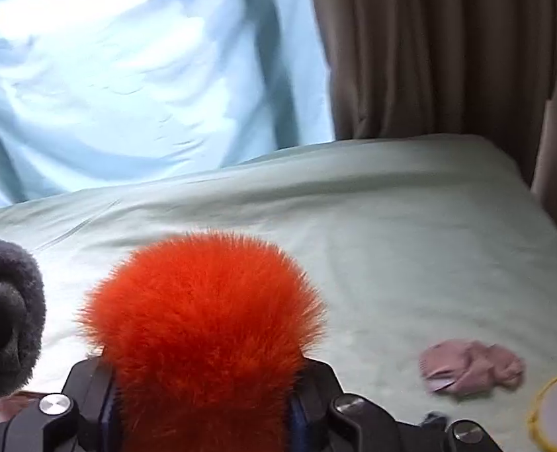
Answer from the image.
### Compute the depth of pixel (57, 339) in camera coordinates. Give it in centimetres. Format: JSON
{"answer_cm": 57.3}

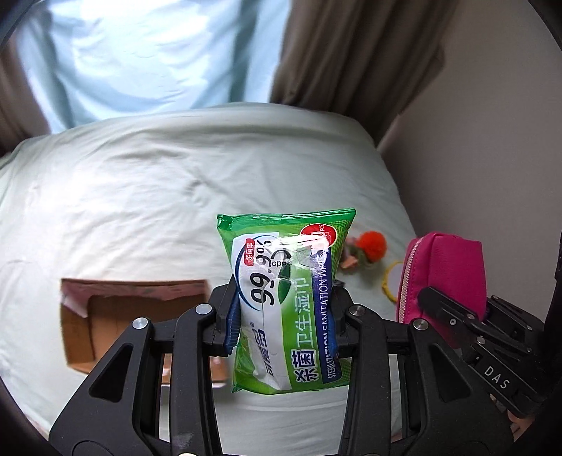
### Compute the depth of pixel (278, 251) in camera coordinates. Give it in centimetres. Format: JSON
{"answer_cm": 8.1}

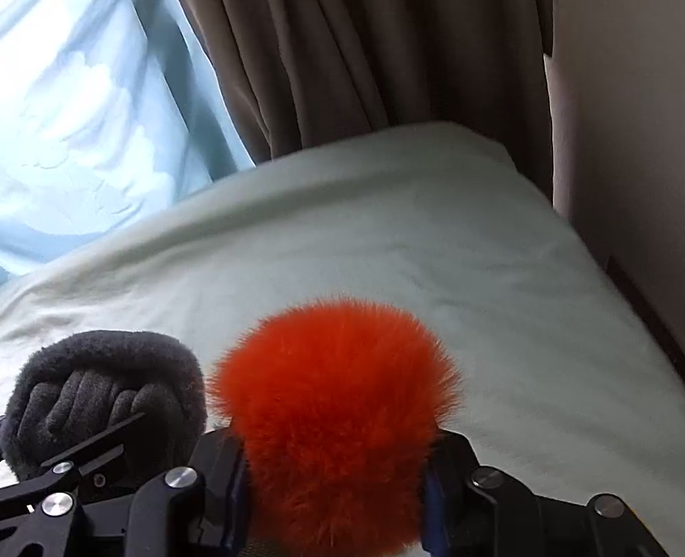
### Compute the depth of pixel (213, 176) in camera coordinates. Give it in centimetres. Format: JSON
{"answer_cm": 87.9}

